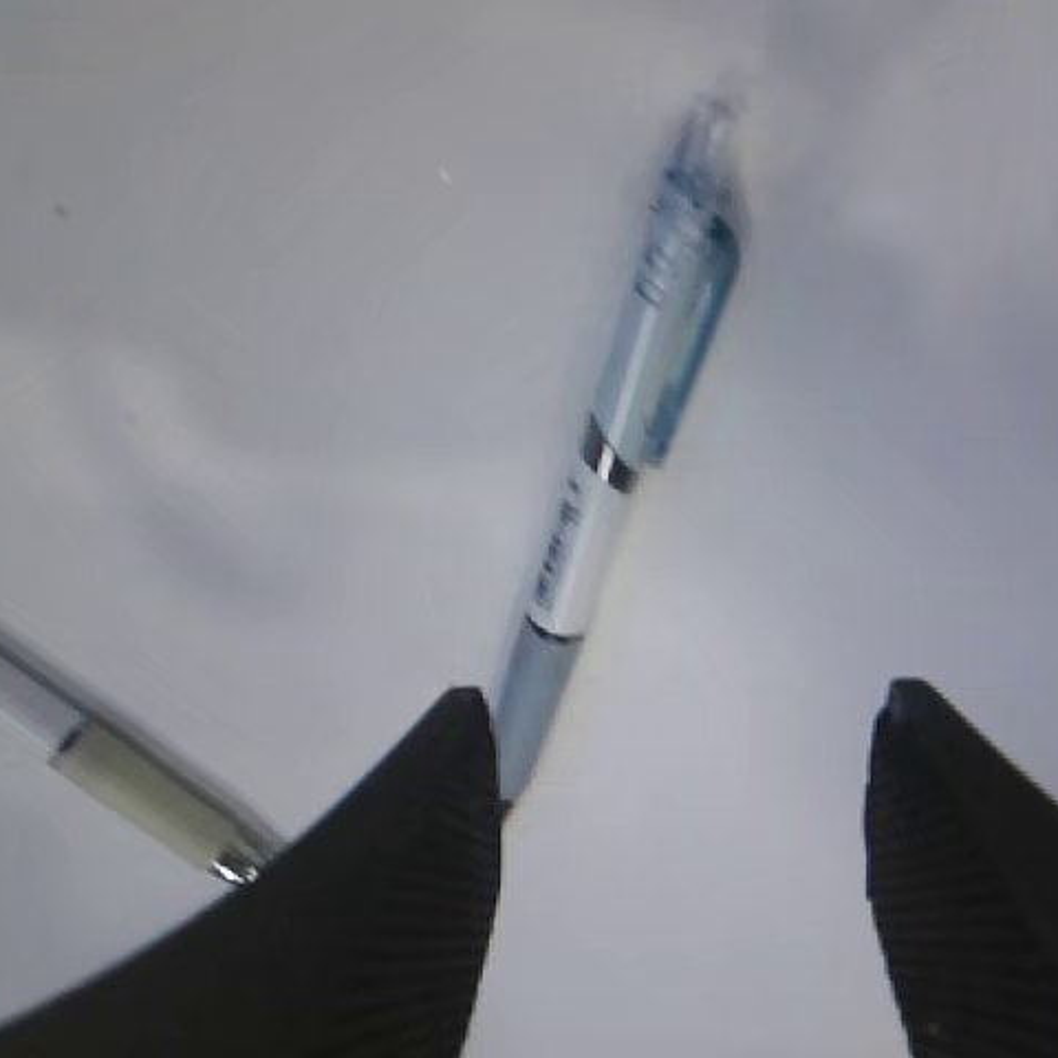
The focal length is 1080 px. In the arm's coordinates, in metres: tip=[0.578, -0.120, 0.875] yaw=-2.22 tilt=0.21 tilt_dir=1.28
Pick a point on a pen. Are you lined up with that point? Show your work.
Pen: at (688, 263)
Going straight down, the gripper lands at: (755, 424)
Offset right in the image ≈ -0.011 m
Offset up in the image ≈ 0.029 m
Image right, in the arm's axes = (cos(yaw), sin(yaw)) = (cos(-2.22), sin(-2.22)) = (-0.605, -0.797)
Image up, in the arm's axes = (-sin(yaw), cos(yaw)) = (0.797, -0.605)
Move = offset right × image right + offset up × image up = -0.011 × (-0.605, -0.797) + 0.029 × (0.797, -0.605) = (0.030, -0.009) m
Target = tip + move = (0.578, -0.120) + (0.030, -0.009) = (0.608, -0.129) m
Distance to move = √(0.030² + (-0.009)²) = 0.031 m
Lined up (within 0.02 m)? 0.031 ≥ 0.02, so no
